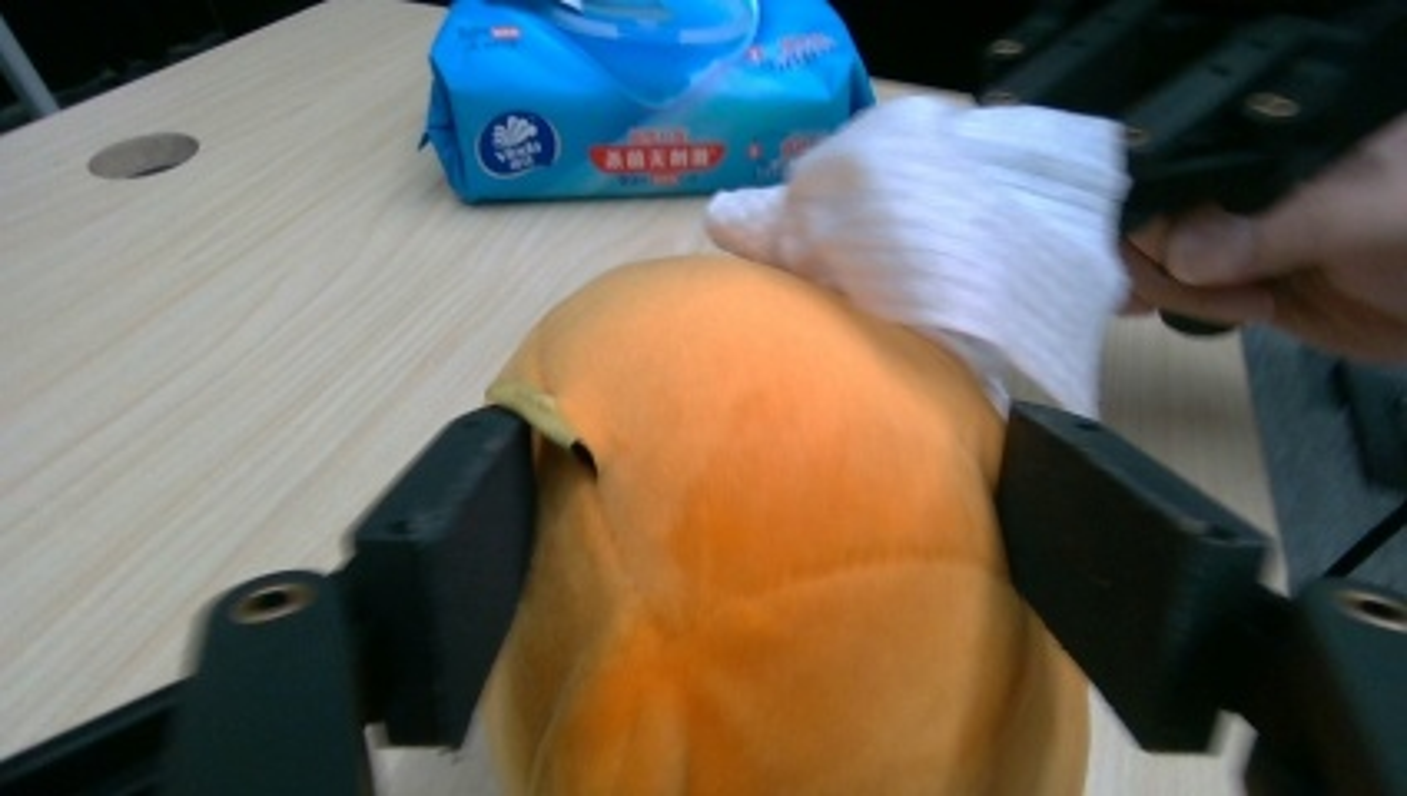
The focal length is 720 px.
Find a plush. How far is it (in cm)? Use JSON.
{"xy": [778, 638], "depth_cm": 8.2}
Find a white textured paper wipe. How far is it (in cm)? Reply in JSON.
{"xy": [944, 210], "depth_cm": 11.8}
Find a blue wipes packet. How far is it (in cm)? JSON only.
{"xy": [608, 97], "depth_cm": 30.8}
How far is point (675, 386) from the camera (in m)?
0.091
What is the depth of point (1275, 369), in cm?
123.0
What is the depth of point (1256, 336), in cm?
128.8
